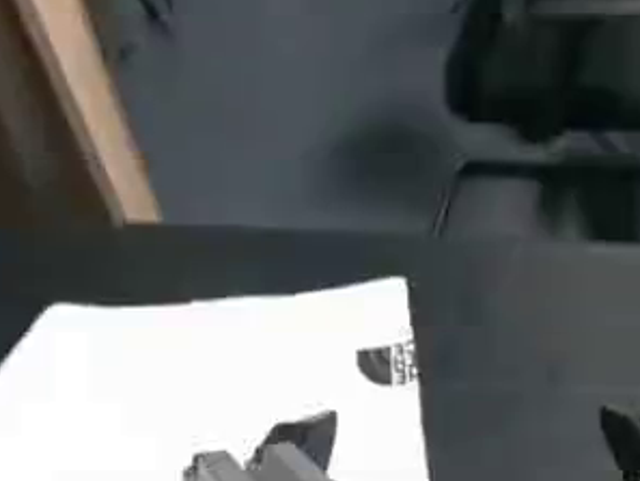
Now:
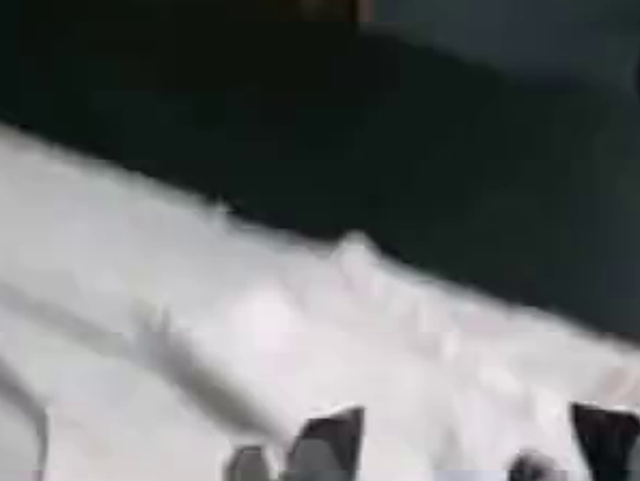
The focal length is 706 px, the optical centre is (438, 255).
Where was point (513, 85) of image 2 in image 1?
[206, 261]
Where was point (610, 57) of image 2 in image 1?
[422, 73]
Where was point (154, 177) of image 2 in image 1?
out of view
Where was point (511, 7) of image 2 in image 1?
[307, 47]
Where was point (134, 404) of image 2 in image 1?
out of view
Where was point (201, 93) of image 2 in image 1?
out of view
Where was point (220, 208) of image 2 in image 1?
out of view
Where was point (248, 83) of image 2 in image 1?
out of view
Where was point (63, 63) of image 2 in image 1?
out of view
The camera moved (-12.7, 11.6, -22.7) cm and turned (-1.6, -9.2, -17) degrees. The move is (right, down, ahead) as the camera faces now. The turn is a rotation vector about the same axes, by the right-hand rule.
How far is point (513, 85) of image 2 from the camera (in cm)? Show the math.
Match in image 1: (206, 261)
Lens distortion: small
With the camera's turn undone = (206, 261) rotated by (1.6, 9.2, 17) degrees = (335, 192)
Disparity in x = 335 - 513 = -178 px
Pixels from centre = 335 - 438 = -103 px
Depth = (focal length · move right - pixels from centre · move ahead) / disparity = (706 · (-12.7) - (-103) · (-22.7)) / (-178) = (-8966.2 - 2338.1) / (-178) = -11304.3 / (-178) = 63.5 cm
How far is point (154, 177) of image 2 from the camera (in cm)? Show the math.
Match in image 1: out of view, so can't triangulate
Estimated depth ≈ 47.0 cm
